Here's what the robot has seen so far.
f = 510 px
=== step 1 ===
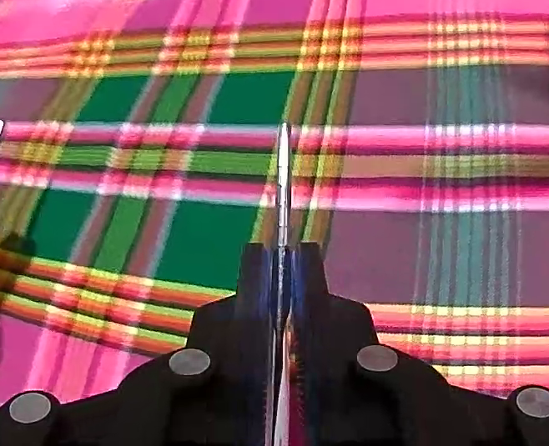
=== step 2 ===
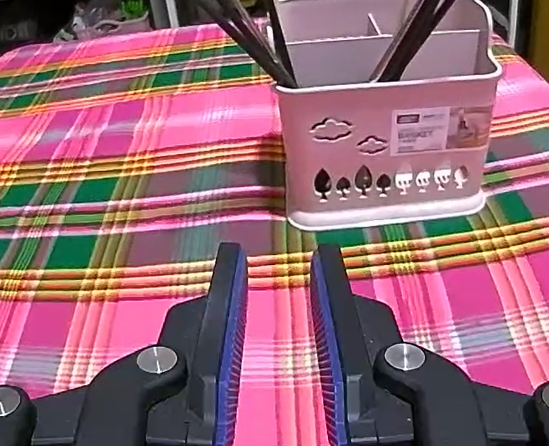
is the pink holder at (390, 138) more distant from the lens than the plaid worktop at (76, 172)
no
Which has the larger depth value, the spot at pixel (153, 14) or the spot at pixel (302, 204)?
the spot at pixel (153, 14)
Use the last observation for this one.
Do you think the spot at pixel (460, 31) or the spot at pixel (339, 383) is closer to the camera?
the spot at pixel (339, 383)
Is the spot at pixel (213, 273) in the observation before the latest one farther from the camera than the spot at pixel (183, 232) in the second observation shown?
no
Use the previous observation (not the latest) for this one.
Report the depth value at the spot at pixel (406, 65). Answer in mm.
223 mm
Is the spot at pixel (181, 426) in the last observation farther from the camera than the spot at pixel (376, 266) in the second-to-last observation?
no
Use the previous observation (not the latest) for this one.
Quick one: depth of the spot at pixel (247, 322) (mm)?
96 mm
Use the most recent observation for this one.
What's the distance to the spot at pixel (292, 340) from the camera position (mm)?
301 mm
